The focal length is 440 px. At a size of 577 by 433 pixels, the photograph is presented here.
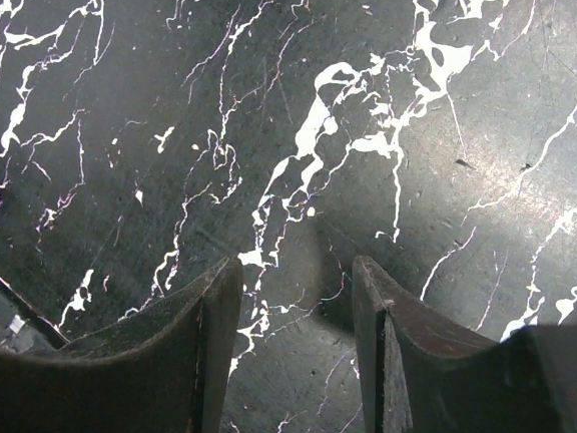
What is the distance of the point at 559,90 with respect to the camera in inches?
7.18

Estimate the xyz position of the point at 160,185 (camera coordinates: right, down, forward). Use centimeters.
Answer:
(-6.9, -1.7, 24.2)

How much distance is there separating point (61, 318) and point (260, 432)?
13.5cm

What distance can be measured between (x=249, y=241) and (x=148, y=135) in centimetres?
8.2

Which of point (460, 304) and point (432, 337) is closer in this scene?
point (432, 337)

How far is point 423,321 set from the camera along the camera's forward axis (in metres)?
0.085

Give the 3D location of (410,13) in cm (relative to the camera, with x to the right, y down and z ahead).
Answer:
(5.8, -9.6, 20.1)

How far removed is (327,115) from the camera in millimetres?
214

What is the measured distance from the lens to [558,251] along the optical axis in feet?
0.601

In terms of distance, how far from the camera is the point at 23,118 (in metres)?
0.269

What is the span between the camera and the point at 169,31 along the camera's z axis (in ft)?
0.784

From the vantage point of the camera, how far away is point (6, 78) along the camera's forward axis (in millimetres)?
272

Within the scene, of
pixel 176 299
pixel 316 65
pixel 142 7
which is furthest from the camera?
pixel 142 7

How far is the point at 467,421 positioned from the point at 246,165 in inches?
7.52

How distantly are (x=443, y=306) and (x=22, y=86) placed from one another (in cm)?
27.0

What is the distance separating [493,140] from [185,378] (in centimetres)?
16.9

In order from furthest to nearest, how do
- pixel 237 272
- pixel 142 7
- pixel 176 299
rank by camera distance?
1. pixel 142 7
2. pixel 237 272
3. pixel 176 299

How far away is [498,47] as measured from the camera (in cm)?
19.0

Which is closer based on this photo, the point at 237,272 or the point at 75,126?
the point at 237,272

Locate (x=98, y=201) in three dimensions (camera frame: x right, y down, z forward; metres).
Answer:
(-0.108, -0.008, 0.254)

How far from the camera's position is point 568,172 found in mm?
182

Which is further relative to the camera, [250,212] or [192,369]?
[250,212]
